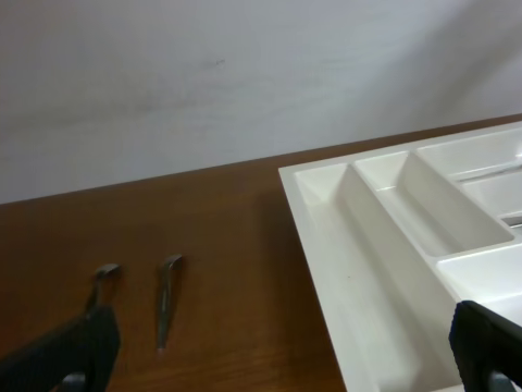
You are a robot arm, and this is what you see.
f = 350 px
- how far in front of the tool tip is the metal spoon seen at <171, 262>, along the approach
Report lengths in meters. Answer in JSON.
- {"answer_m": 0.247}
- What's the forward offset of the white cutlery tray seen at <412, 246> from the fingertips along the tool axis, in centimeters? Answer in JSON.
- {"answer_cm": 17.6}
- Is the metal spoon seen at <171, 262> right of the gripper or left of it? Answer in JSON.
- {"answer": "left"}
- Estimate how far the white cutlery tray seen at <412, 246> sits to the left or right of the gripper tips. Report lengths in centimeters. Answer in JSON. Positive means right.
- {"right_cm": 10.5}
